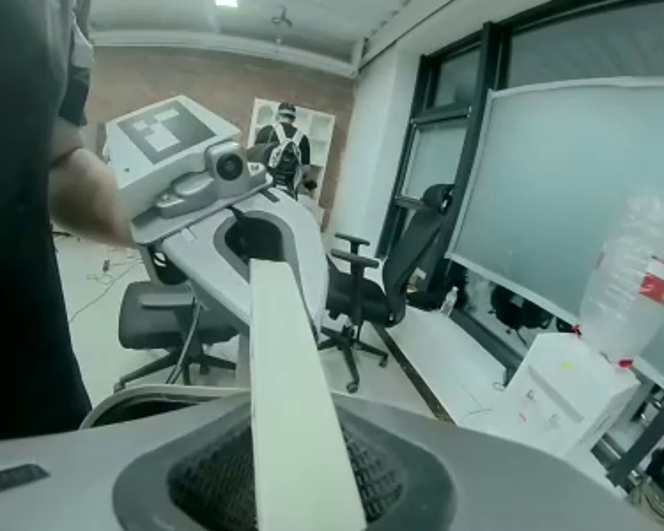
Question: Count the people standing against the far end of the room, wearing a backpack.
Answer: One

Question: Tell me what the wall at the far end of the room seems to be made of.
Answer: Brick

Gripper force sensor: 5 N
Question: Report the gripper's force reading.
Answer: The gripper force sensor reads 5 N.

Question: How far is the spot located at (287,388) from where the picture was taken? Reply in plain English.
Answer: Seen from the camera, the spot located at (287,388) lies at a depth of 0.08 meters.

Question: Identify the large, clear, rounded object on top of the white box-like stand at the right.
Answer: It is a large plastic water bottle.

